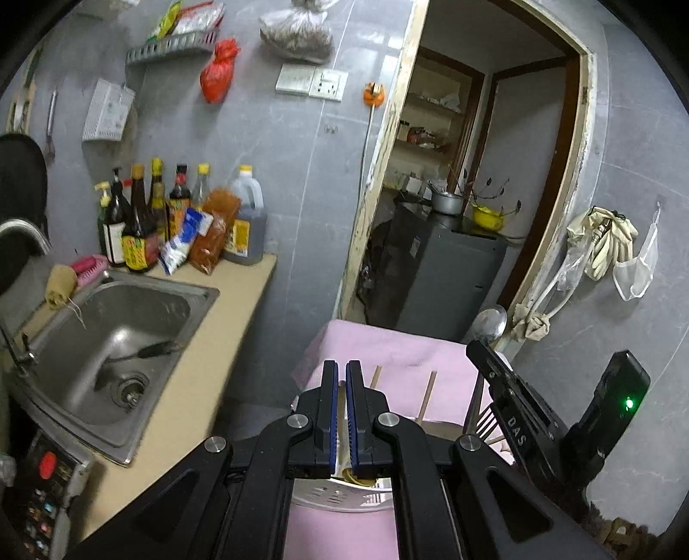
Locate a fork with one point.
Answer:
[482,424]

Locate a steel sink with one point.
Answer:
(111, 345)

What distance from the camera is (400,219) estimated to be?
4.737ft

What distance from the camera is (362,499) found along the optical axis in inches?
7.92

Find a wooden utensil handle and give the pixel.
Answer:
[342,414]

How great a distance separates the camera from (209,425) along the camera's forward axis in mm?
298

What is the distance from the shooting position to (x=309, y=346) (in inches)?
23.62

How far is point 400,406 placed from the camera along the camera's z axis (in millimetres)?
398

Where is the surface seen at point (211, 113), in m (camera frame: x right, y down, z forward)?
(-0.348, -0.501, 0.521)

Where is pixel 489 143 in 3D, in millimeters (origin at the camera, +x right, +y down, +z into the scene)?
(1028, -1080, 1380)

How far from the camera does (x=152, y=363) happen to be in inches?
14.26

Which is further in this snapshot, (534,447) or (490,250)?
(490,250)

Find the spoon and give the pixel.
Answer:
(490,323)

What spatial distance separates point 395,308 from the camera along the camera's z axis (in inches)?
55.87

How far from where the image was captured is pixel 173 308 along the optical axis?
1.687 ft

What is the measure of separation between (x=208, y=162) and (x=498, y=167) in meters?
1.60

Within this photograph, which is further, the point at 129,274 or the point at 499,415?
the point at 129,274

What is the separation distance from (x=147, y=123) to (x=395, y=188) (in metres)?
1.69

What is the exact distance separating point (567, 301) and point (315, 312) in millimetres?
970

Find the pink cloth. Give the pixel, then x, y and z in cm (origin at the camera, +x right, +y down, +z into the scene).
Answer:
(388,349), at (9.4, 9.8, 51.5)

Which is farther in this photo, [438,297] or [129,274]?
[438,297]

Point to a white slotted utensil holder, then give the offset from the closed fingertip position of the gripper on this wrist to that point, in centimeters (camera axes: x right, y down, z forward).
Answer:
(339,496), offset (0.0, 14.8, 6.9)

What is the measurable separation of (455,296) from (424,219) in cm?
43.4
